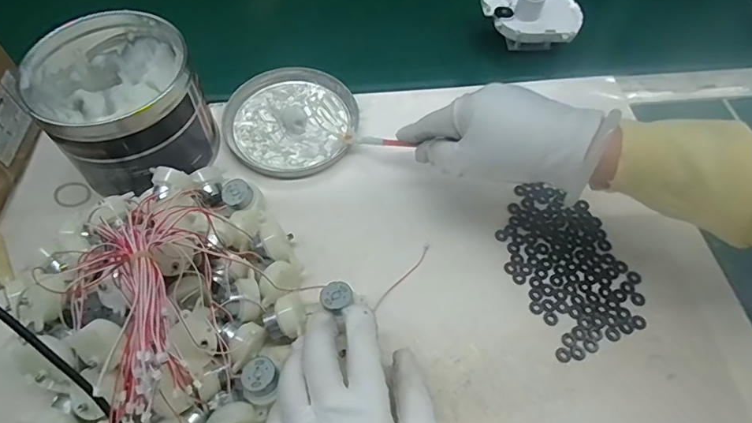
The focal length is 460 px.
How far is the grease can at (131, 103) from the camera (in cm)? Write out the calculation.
Endpoints: (70, 21), (139, 195)
Real size ≈ 16.5 cm
Size in pixels = sqrt((139 - 70)^2 + (195 - 21)^2) = 187 px
Distance = focal length * real size / size in pixels = 460 * 16.5 / 187 = 40.6 cm
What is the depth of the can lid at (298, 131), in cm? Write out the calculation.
Endpoints: (221, 124), (358, 124)
Real size ≈ 13.7 cm
Size in pixels = 358 - 221 = 137 px
Distance = focal length * real size / size in pixels = 460 * 13.7 / 137 = 46.0 cm
